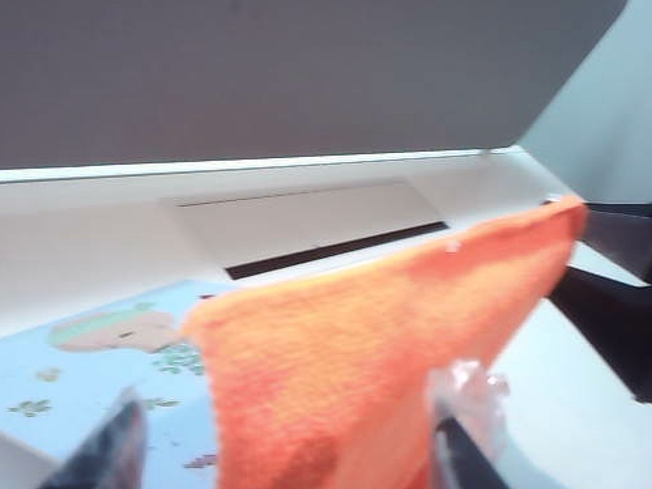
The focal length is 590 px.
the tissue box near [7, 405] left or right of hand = left
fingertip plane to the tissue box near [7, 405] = 117 millimeters
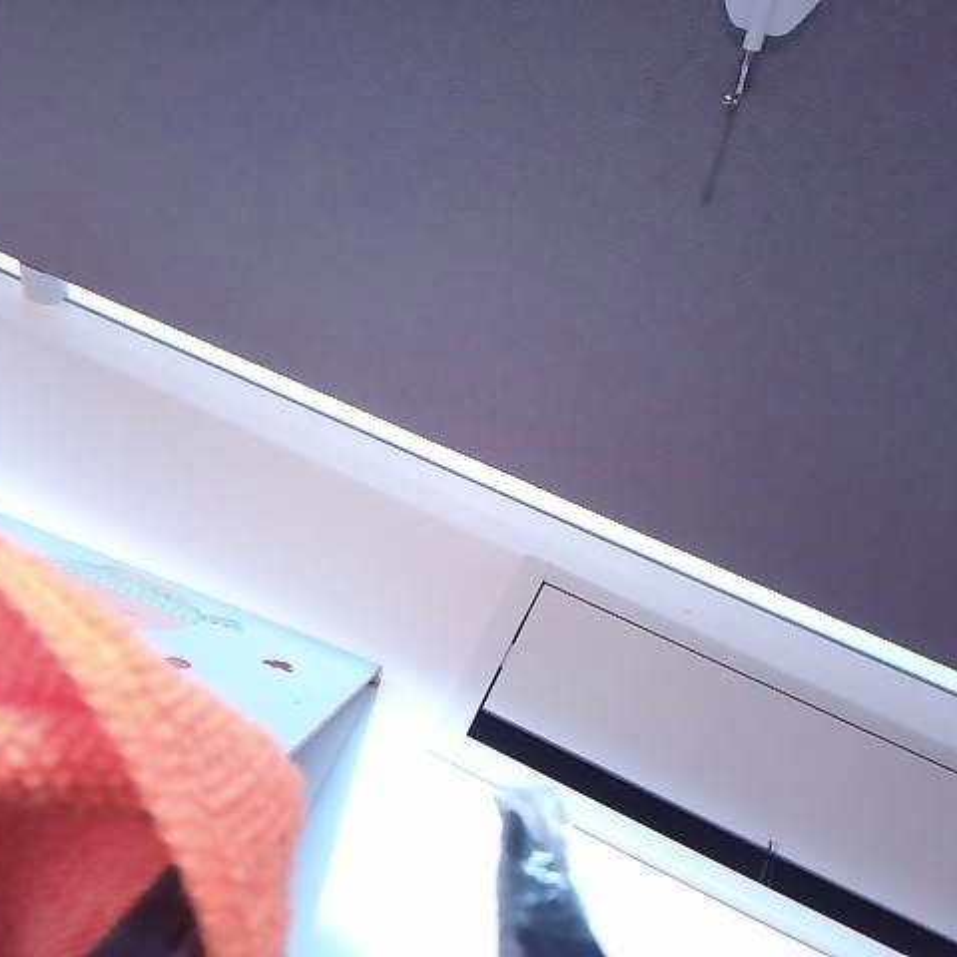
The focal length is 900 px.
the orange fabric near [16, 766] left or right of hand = left
